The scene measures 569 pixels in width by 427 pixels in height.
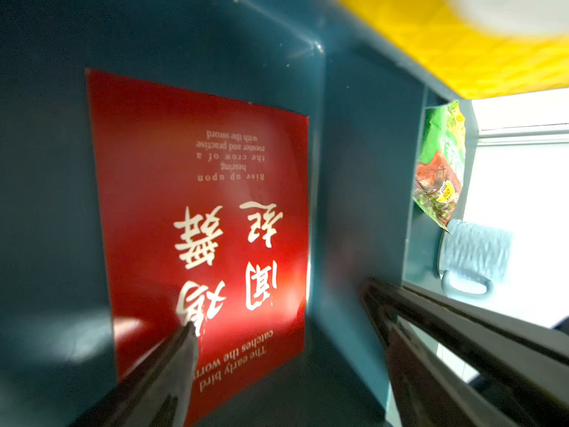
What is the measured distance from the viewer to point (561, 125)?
16.78 inches

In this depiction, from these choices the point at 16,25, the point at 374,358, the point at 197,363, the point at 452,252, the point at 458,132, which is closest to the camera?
the point at 16,25

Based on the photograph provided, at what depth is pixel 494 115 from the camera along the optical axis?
0.467m

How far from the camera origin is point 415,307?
106mm

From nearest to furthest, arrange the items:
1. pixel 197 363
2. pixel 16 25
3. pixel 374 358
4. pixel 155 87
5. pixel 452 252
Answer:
1. pixel 16 25
2. pixel 155 87
3. pixel 197 363
4. pixel 374 358
5. pixel 452 252

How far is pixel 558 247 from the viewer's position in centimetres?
41.0

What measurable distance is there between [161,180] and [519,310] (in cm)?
62.3

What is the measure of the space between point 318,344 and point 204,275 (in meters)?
0.097

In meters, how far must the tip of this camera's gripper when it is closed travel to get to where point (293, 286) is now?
0.046

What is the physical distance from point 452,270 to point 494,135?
341 millimetres

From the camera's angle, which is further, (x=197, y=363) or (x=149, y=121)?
(x=197, y=363)

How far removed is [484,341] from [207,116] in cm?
13.6

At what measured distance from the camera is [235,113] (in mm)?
101

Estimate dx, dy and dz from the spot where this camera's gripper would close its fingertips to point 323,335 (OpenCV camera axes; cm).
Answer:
(2.2, 2.5, 5.9)

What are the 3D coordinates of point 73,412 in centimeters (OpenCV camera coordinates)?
(-7.1, 6.2, 8.4)

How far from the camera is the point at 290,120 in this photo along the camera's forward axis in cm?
12.1

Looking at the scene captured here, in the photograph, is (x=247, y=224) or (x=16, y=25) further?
(x=247, y=224)

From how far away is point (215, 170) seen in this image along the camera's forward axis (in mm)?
99

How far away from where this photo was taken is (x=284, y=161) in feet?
0.400

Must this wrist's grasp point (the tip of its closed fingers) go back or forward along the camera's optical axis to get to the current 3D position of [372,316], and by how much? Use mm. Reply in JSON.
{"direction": "forward", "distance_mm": 23}

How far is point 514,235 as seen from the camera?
12.72 inches

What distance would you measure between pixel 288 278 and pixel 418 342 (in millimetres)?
72

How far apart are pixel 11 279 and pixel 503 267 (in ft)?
1.501

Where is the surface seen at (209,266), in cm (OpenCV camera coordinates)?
(-3.2, 2.1, 10.4)

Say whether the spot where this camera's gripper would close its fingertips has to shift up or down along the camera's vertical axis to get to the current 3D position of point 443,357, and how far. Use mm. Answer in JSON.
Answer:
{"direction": "down", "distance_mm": 170}

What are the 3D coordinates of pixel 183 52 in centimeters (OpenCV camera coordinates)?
(-3.6, -5.5, 8.7)
